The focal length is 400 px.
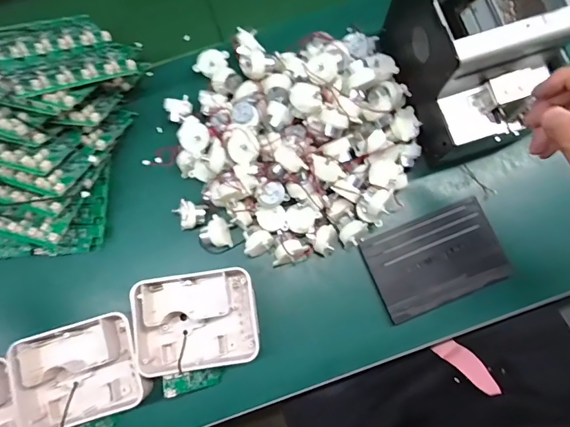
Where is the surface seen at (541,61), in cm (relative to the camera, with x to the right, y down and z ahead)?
(26.4, -15.6, 41.6)

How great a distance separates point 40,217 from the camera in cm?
43.4

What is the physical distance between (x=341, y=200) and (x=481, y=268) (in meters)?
0.178

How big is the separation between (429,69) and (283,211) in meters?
0.212

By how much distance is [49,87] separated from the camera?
0.410m

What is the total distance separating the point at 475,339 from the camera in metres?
0.539

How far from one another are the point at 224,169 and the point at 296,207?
0.092 metres

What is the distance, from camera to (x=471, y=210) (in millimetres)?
475

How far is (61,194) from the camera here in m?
0.420

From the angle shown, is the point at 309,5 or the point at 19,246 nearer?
the point at 19,246

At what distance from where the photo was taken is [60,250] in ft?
1.558

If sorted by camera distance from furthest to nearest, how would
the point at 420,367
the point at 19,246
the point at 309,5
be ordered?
the point at 309,5, the point at 420,367, the point at 19,246

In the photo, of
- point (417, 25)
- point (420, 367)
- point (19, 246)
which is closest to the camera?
point (417, 25)

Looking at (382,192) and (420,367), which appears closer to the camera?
(382,192)

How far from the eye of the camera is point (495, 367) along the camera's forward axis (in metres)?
0.524

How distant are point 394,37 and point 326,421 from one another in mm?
488

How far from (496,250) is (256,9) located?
1.639 feet

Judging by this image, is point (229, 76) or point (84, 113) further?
point (229, 76)

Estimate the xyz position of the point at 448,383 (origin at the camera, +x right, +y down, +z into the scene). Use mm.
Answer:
(209, 217, 517)

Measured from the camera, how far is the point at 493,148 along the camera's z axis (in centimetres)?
44.8

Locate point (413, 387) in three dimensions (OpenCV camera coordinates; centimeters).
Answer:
(16.5, 22.2, 51.6)

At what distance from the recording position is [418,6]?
39.3cm

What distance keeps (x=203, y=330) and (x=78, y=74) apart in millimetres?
306
